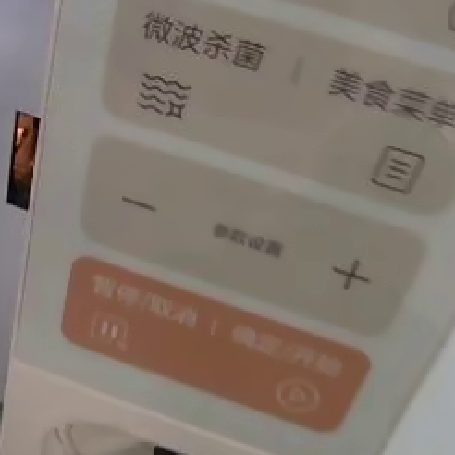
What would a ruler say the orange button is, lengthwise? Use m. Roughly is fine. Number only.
0.06
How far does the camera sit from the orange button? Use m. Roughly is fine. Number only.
0.14
